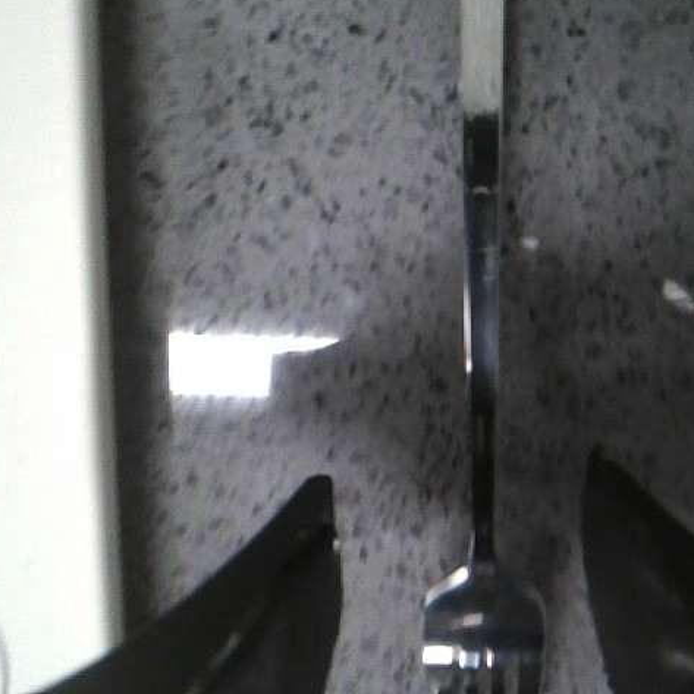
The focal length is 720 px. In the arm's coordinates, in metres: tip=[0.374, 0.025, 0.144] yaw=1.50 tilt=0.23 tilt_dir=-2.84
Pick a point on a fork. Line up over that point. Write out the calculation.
Fork: pixel (481, 432)
Where the gripper would land: (476, 460)
Offset right in the image ≈ 0.002 m
Offset up in the image ≈ 0.006 m
Image right, in the arm's axes = (cos(yaw), sin(yaw)) = (cos(1.50), sin(1.50)) = (0.071, 0.997)
Image up, in the arm's axes = (-sin(yaw), cos(yaw)) = (-0.997, 0.071)
Move = offset right × image right + offset up × image up = 0.002 × (0.071, 0.997) + 0.006 × (-0.997, 0.071) = (-0.006, 0.002) m
Goal = tip + move = (0.374, 0.025) + (-0.006, 0.002) = (0.368, 0.027) m
Distance to move = √((-0.006)² + 0.002²) = 0.006 m
Lined up to begin with (within 0.02 m)? 0.006 < 0.02, so yes
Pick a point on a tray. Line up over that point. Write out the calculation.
Tray: pixel (34, 283)
Where the gripper would land: (476, 460)
Offset right in the image ≈ -0.089 m
Offset up in the image ≈ 0.037 m
Image right, in the arm's axes = (cos(yaw), sin(yaw)) = (cos(1.50), sin(1.50)) = (0.071, 0.997)
Image up, in the arm's axes = (-sin(yaw), cos(yaw)) = (-0.997, 0.071)
Move = offset right × image right + offset up × image up = -0.089 × (0.071, 0.997) + 0.037 × (-0.997, 0.071) = (-0.043, -0.086) m
Goal = tip + move = (0.374, 0.025) + (-0.043, -0.086) = (0.331, -0.061) m
Distance to move = √((-0.043)² + (-0.086)²) = 0.096 m
Lined up to begin with (within 0.02 m)? 0.096 ≥ 0.02, so no
